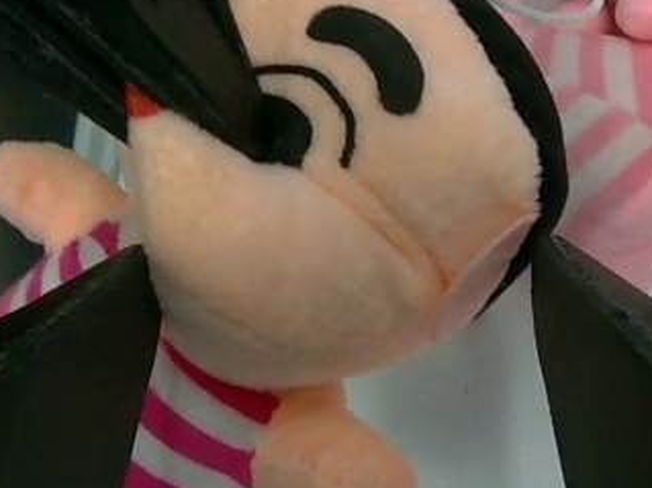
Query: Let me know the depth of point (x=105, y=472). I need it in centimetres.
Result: Estimated at 12.5 cm.
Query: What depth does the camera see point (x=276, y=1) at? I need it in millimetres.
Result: 151 mm.
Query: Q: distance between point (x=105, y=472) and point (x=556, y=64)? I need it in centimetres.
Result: About 22.2 cm apart.
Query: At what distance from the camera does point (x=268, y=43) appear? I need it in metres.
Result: I'd estimate 0.150 m.
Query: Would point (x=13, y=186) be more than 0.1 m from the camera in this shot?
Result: yes
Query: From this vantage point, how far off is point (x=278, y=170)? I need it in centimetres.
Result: Point (x=278, y=170) sits about 14.2 cm away.
